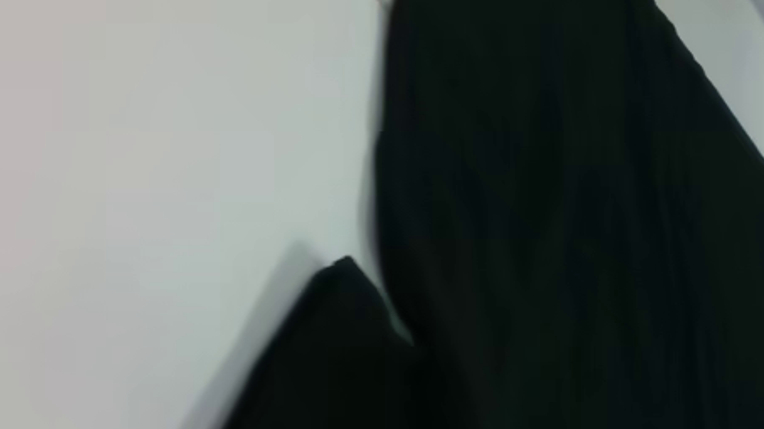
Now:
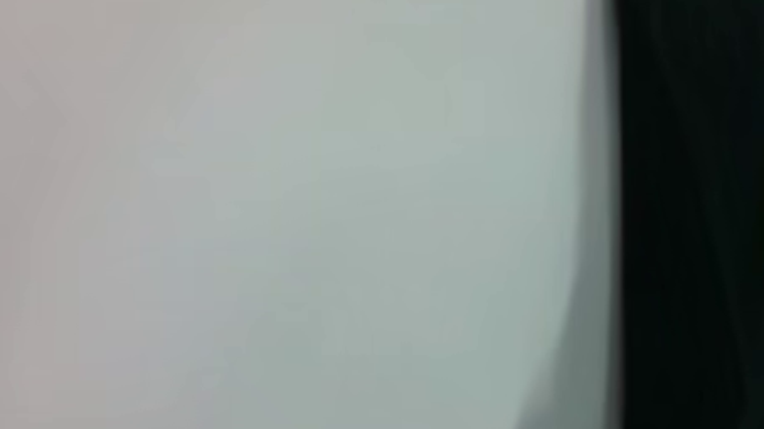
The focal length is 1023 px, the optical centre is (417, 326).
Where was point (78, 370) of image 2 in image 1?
[36, 331]
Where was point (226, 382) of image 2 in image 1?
[142, 340]
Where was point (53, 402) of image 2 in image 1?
[22, 355]
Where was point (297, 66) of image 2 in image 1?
[165, 98]
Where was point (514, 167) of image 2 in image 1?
[336, 175]
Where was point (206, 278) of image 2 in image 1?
[118, 262]
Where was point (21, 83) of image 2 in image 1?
out of view
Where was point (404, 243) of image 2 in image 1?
[261, 235]
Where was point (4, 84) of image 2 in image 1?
out of view
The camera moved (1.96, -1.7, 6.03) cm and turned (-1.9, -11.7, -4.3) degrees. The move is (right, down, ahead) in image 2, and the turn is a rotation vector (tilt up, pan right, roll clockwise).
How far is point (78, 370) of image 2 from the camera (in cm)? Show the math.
Match in image 1: (36, 331)
Lens distortion: small
With the camera's turn undone = (36, 331) rotated by (1.9, 11.7, 4.3) degrees = (261, 278)
Disparity in x = 261 - 78 = 183 px
Pixels from centre = 261 - 417 = -156 px
Depth = (focal length * move right - pixels from centre * move ahead) / disparity = (1023 * 1.96 - (-156) * 6.03) / 183 = (2005.08 - (-940.68)) / 183 = 2945.76 / 183 = 16.1 cm
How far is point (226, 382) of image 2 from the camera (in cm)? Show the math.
Match in image 1: (142, 340)
Lens distortion: small
With the camera's turn undone = (142, 340) rotated by (1.9, 11.7, 4.3) degrees = (358, 294)
Disparity in x = 358 - 226 = 132 px
Pixels from centre = 358 - 417 = -59 px
Depth = (focal length * move right - pixels from centre * move ahead) / disparity = (1023 * 1.96 - (-59) * 6.03) / 132 = (2005.08 - (-355.77)) / 132 = 2360.85 / 132 = 17.9 cm
